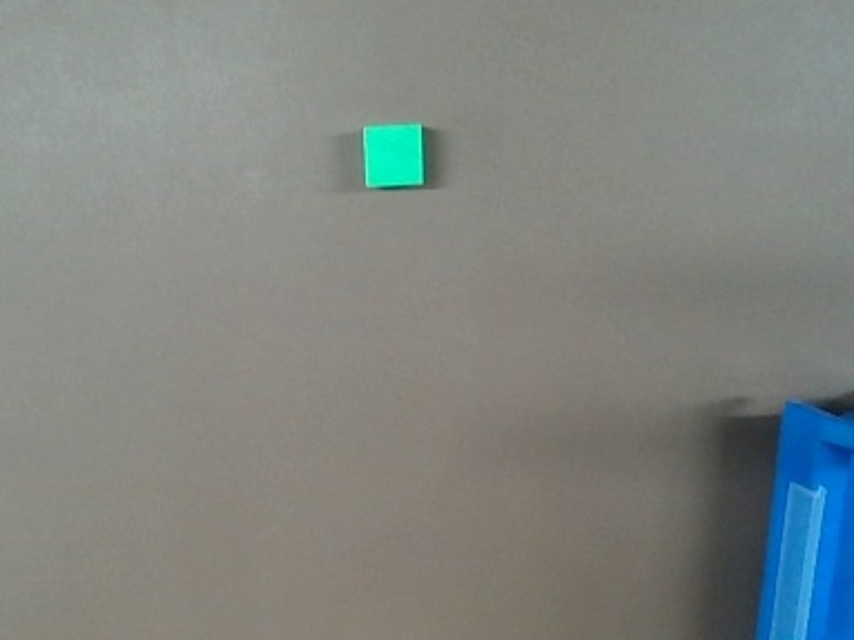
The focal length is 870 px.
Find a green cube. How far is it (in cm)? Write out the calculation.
Pixel: (393, 148)
Endpoints: (394, 125), (394, 186)
Size in pixels = 186 - 125 = 61 px
Physical size ≈ 3.5 cm
Distance = focal length * physical size / size in pixels = 870 * 3.5 / 61 = 49.9 cm
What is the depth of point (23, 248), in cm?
58.7
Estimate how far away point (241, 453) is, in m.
0.616
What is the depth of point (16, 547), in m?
0.653
